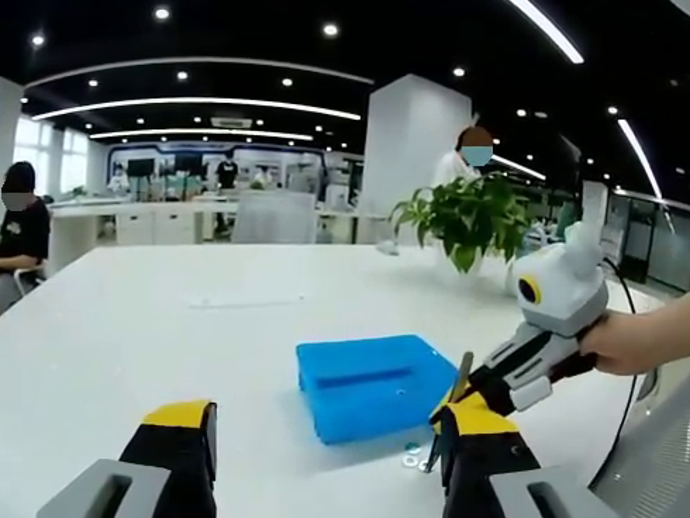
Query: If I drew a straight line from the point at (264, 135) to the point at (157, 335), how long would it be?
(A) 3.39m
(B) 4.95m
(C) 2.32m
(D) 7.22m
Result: (B) 4.95m
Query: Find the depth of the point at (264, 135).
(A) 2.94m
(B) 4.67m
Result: (B) 4.67m
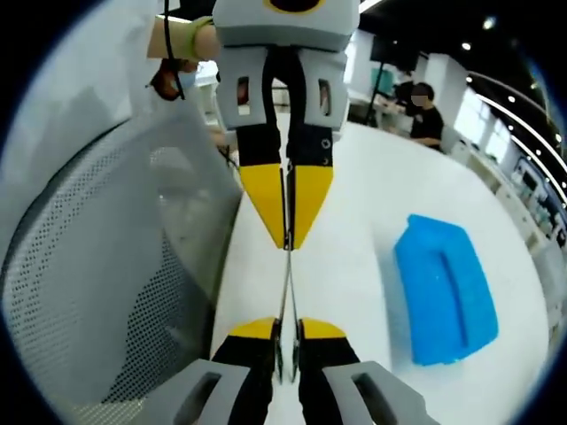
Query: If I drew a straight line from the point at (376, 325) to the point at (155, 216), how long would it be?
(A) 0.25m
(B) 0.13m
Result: (A) 0.25m
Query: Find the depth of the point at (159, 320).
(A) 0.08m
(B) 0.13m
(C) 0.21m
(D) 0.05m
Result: (B) 0.13m
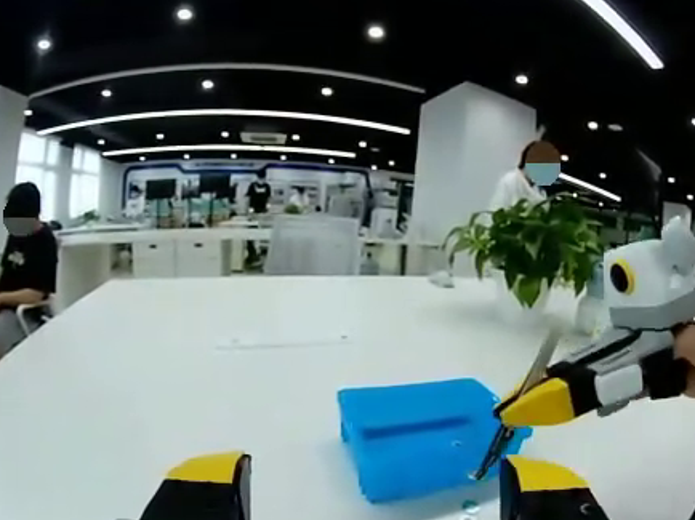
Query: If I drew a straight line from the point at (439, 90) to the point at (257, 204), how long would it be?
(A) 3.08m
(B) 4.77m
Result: (A) 3.08m
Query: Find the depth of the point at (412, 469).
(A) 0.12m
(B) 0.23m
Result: (B) 0.23m
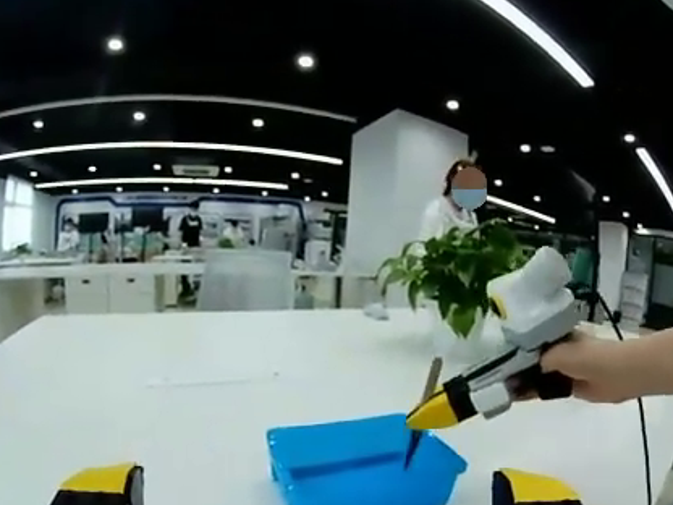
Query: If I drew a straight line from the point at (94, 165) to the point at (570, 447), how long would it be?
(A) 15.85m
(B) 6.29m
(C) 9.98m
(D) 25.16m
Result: (B) 6.29m
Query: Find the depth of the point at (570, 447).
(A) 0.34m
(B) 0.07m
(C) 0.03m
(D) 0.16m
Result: (A) 0.34m
